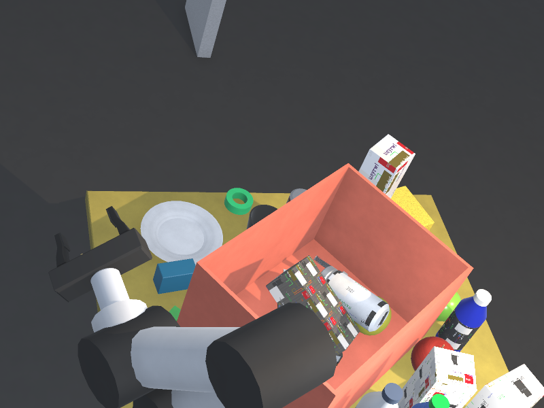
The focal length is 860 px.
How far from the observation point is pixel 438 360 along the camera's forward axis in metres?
1.387

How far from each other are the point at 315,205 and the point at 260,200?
21.2 cm

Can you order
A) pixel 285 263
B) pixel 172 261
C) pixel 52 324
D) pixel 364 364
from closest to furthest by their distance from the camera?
pixel 364 364
pixel 172 261
pixel 285 263
pixel 52 324

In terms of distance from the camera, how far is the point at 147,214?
1.660m

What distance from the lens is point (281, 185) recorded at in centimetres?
295.8

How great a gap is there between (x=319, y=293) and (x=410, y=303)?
25.4 cm

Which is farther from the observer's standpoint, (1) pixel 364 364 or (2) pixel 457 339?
(2) pixel 457 339

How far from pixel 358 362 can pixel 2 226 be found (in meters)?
1.368

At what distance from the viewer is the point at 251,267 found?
1.562 metres

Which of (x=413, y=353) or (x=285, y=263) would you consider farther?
(x=285, y=263)

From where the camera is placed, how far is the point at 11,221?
8.381ft

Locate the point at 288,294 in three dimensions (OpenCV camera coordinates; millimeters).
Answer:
(28, 153, 1449)

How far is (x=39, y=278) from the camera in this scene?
244.9 centimetres

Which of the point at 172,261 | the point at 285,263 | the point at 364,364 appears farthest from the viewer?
the point at 285,263

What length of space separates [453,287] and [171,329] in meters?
0.549

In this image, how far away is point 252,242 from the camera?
147.2 cm

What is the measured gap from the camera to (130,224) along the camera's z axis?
1.652m

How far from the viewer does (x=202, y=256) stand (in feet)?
5.356

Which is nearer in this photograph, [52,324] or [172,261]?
[172,261]

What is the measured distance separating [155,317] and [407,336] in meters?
0.470

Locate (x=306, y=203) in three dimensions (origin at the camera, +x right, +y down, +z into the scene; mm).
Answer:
(62, -1, 1553)

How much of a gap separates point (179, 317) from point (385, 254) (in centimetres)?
42.3

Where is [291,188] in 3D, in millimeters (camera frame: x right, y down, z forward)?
(67, -53, 2963)
